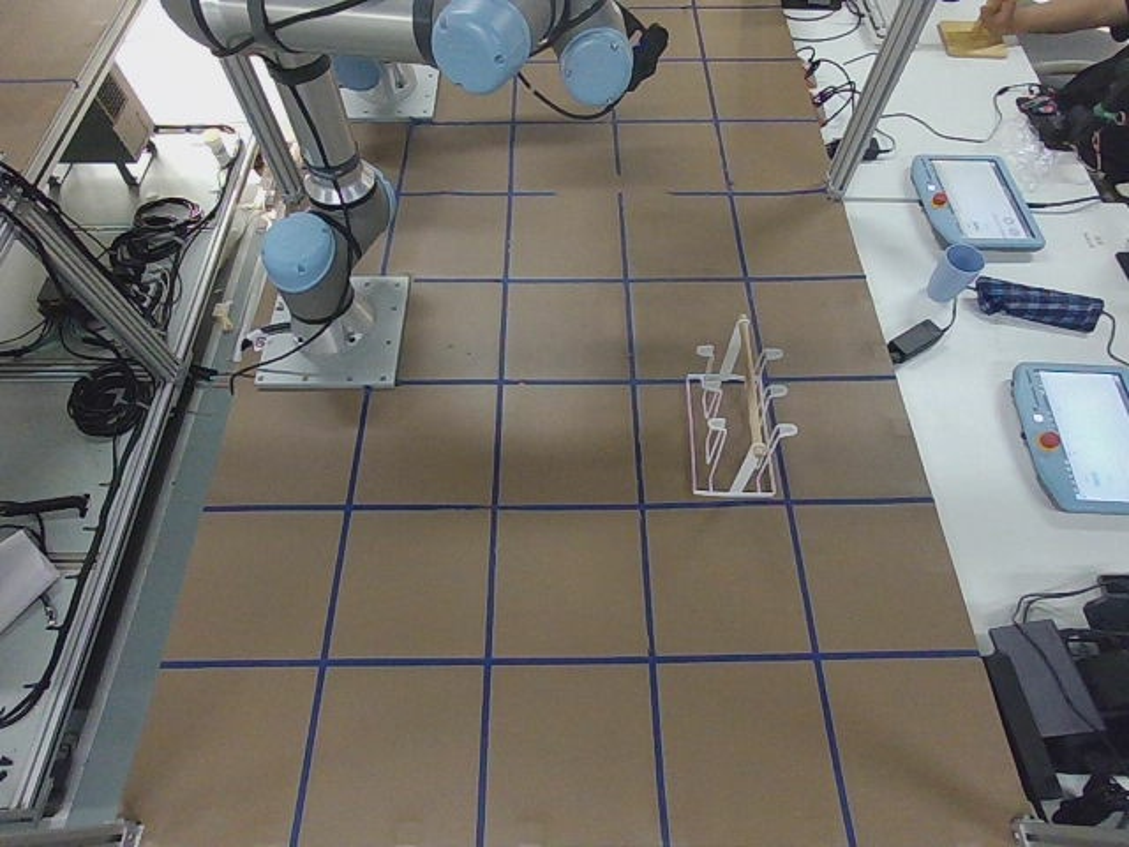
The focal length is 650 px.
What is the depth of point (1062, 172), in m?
1.56
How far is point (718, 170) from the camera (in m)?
1.45
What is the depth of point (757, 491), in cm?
106.6
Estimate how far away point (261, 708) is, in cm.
91.6
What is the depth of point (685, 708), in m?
0.91
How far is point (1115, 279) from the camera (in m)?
1.39
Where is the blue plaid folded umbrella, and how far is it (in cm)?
(1082, 313), 130.4 cm
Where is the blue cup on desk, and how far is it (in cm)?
(960, 263), 130.8 cm
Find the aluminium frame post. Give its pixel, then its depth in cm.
(872, 108), 121.8 cm
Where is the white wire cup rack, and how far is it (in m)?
(734, 436), 1.118 m
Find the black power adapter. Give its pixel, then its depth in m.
(923, 334), 1.299 m
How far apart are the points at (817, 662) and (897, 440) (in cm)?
41.3
